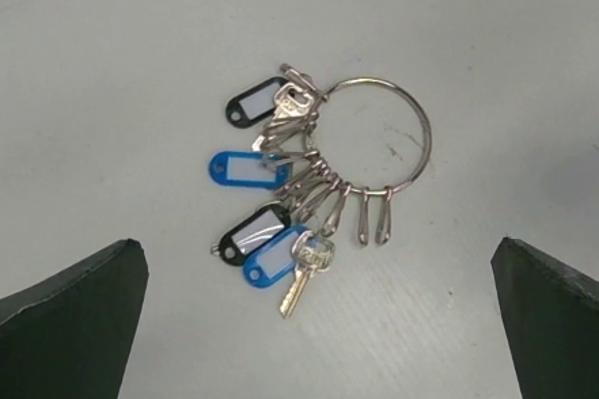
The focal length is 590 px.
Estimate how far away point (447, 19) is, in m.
0.419
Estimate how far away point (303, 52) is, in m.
0.401
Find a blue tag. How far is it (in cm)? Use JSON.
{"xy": [239, 170], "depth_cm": 36.8}
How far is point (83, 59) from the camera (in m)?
0.385
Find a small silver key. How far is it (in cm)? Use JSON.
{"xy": [311, 249], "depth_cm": 35.7}
